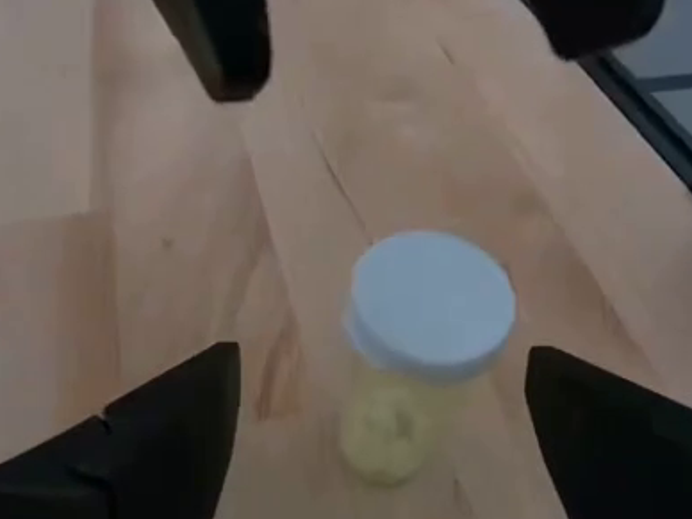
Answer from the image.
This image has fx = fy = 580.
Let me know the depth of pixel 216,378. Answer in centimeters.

9.0 centimeters.

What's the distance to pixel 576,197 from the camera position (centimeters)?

20.8 centimeters.

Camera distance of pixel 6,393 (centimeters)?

14.2 centimeters.

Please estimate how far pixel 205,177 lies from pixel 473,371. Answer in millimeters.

134 millimeters.

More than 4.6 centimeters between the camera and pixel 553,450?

Yep.

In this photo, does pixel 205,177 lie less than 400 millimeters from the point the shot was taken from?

Yep.

